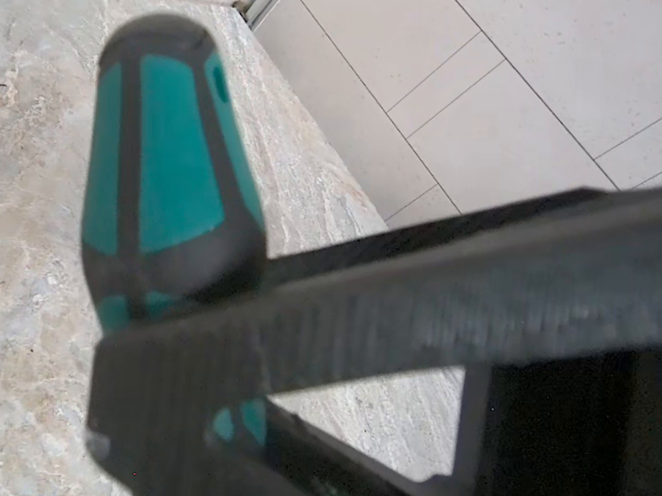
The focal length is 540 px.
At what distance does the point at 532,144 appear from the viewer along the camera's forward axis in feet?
2.15

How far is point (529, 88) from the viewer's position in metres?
0.65

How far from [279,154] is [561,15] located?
11.63 inches

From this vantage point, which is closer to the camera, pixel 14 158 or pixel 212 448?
pixel 212 448

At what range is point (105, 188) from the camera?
2.72 inches

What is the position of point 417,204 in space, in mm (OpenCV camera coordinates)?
(90, -49, 717)

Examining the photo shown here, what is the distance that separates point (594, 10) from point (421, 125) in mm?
177

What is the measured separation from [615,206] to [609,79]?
60.7cm

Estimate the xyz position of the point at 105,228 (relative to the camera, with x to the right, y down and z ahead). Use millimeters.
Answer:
(-30, -2, 68)

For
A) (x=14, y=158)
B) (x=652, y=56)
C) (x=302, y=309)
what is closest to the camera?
(x=302, y=309)

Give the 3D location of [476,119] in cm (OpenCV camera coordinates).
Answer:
(14.4, -13.2, 67.0)

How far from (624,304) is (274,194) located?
46.6 centimetres

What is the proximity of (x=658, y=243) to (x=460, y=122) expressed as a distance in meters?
0.64

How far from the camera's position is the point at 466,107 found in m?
0.67

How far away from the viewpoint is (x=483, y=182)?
684 mm

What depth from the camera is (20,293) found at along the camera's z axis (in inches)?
10.59

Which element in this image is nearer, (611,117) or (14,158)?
(14,158)

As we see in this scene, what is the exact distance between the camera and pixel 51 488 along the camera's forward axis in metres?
0.24

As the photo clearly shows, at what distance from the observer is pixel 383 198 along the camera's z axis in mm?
730

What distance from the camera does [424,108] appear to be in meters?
0.69

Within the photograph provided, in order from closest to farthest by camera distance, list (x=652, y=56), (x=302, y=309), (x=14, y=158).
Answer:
1. (x=302, y=309)
2. (x=14, y=158)
3. (x=652, y=56)

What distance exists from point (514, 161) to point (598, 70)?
103 millimetres

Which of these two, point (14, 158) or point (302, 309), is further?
point (14, 158)
